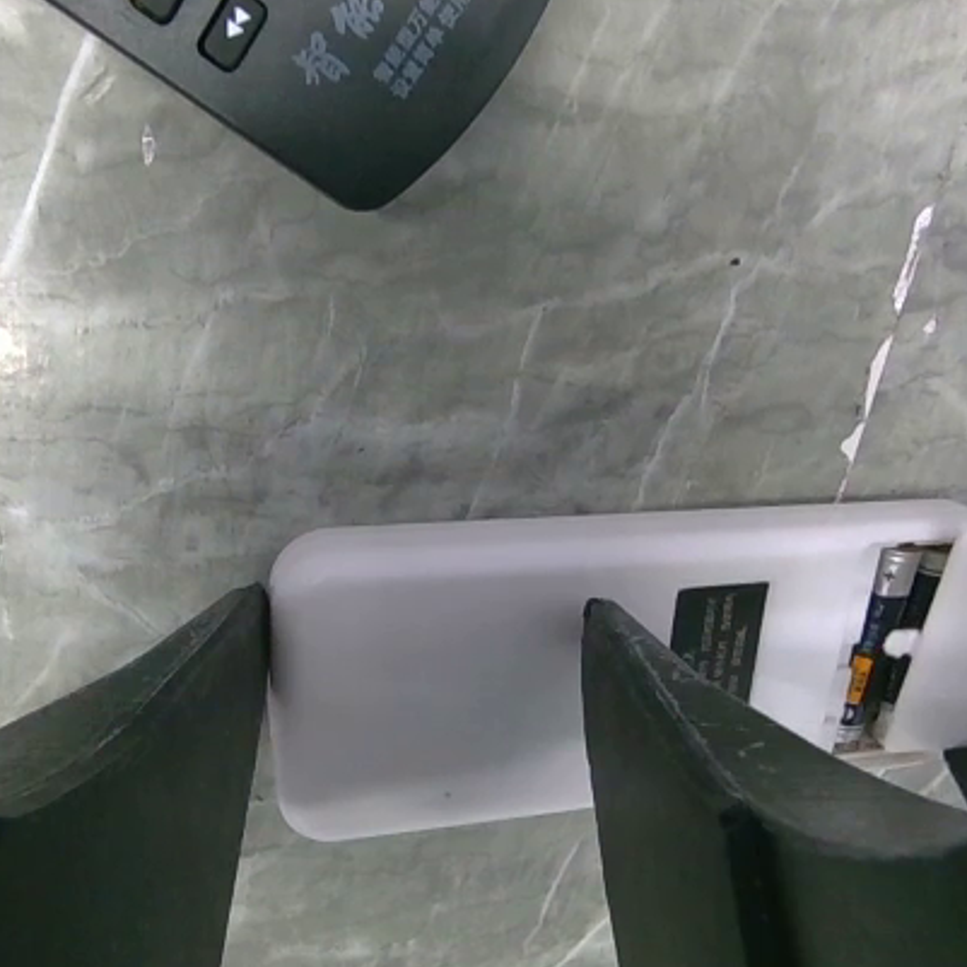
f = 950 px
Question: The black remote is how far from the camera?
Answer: 10.3 cm.

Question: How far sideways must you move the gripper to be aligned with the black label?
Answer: 4.9 cm right.

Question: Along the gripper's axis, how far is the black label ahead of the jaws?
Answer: 0.6 cm.

